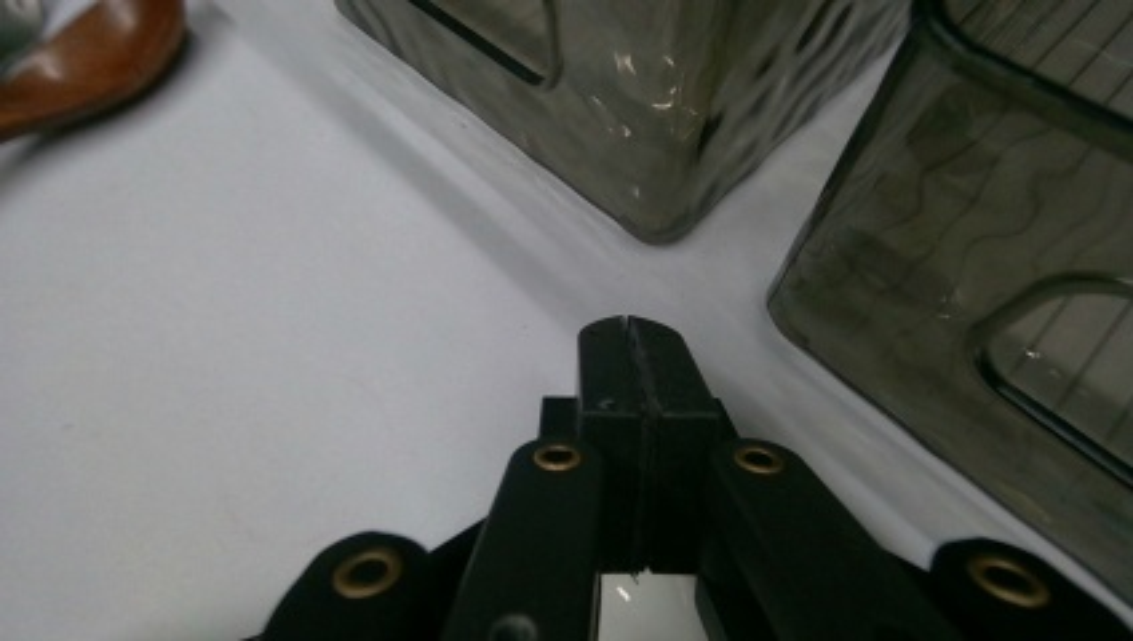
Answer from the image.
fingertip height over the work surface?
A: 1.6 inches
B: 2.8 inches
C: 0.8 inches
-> C
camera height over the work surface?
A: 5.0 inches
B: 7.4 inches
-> A
